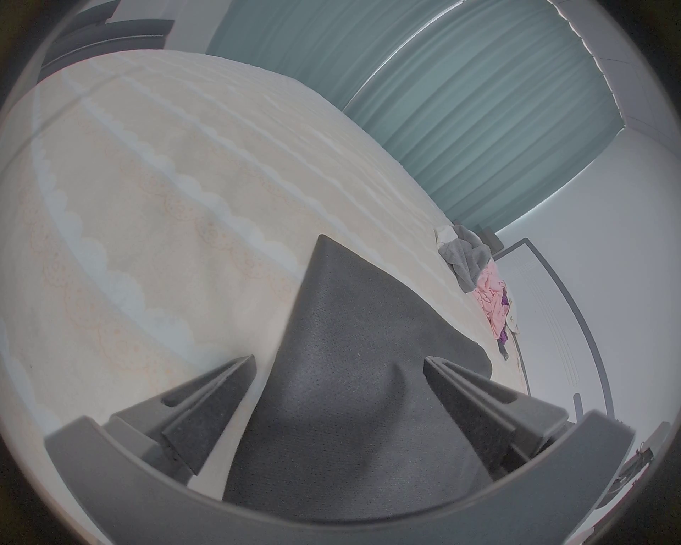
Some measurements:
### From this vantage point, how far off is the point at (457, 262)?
39.2 centimeters

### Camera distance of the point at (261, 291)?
9.9 centimeters

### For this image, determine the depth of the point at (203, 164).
11.2 centimeters

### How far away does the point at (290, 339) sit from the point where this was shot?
9.5 centimeters

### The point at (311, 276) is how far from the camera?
12.5 centimeters

